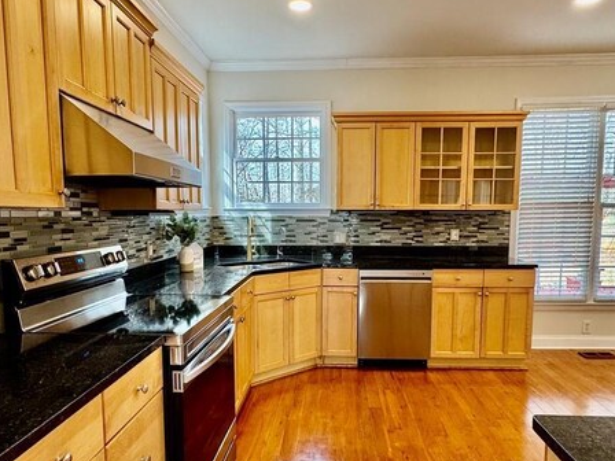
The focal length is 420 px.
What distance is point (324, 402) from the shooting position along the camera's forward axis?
9.60ft

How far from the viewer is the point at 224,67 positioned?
4198mm

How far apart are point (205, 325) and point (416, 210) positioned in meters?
2.73

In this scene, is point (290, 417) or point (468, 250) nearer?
point (290, 417)

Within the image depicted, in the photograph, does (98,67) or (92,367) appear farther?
(98,67)

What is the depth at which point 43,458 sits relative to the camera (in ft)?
2.84

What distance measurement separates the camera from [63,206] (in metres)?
1.51

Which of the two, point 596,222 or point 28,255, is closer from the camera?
point 28,255

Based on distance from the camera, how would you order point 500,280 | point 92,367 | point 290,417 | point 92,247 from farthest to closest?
1. point 500,280
2. point 290,417
3. point 92,247
4. point 92,367

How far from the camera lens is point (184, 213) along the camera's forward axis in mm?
3446

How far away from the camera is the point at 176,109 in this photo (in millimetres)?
2774

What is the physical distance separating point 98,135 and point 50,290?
639 millimetres

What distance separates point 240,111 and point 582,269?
3.69 m

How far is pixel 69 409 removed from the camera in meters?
0.94

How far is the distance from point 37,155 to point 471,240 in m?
3.67

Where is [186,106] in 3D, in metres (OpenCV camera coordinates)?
(-0.83, -0.84, 2.98)

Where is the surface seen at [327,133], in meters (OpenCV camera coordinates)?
(0.20, -0.93, 4.17)

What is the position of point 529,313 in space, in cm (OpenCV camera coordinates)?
(190, 72, 355)

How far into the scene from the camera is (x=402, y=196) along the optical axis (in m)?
3.84

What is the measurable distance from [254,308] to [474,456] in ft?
5.61

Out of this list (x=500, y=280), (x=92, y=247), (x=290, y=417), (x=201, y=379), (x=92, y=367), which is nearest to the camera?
(x=92, y=367)

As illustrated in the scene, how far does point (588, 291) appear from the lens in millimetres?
4071

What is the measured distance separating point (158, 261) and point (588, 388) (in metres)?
3.35
